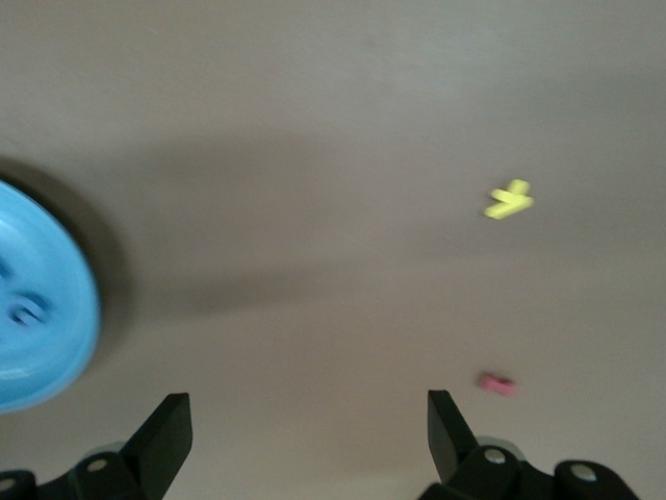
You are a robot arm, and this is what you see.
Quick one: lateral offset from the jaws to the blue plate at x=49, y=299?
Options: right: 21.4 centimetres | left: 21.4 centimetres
left: 21.4 centimetres
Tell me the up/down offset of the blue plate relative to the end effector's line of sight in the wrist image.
Up: 0.4 centimetres.
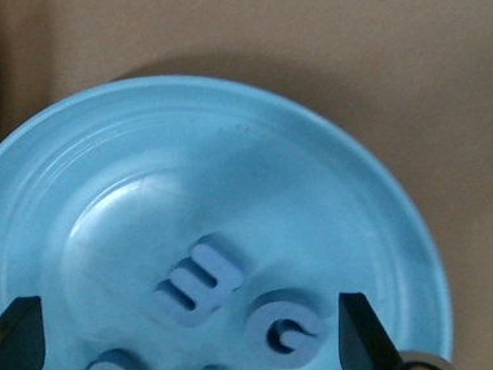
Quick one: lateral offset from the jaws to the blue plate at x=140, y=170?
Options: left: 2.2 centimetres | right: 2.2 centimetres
left: 2.2 centimetres
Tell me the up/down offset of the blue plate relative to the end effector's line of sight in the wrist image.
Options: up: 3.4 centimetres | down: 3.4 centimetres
up: 3.4 centimetres
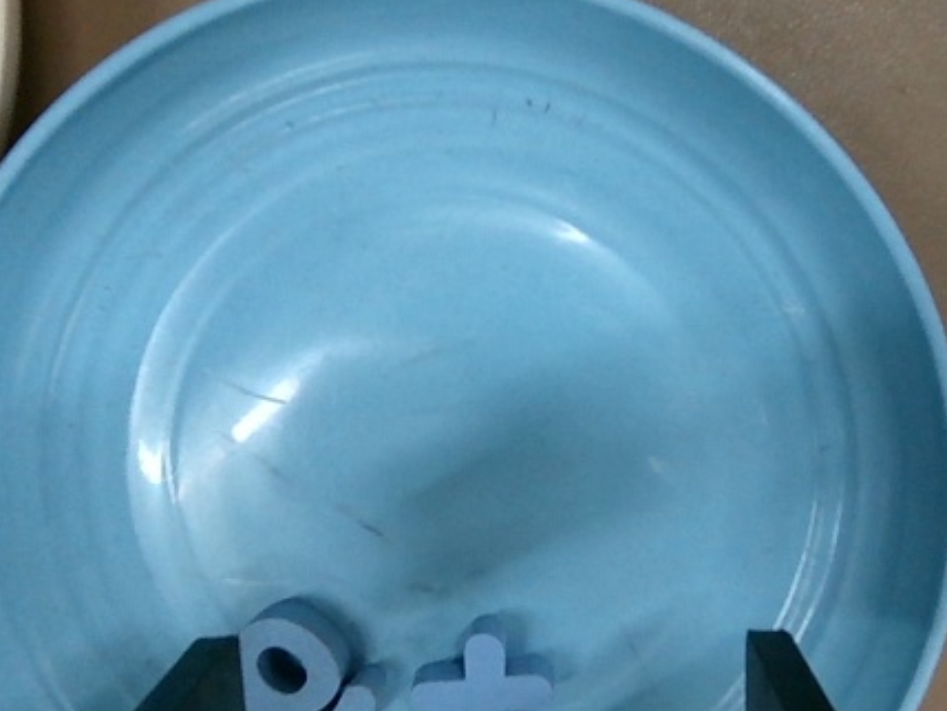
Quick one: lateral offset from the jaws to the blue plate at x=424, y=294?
Left: 1.5 centimetres.
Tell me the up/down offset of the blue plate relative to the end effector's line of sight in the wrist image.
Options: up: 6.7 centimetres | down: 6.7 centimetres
up: 6.7 centimetres
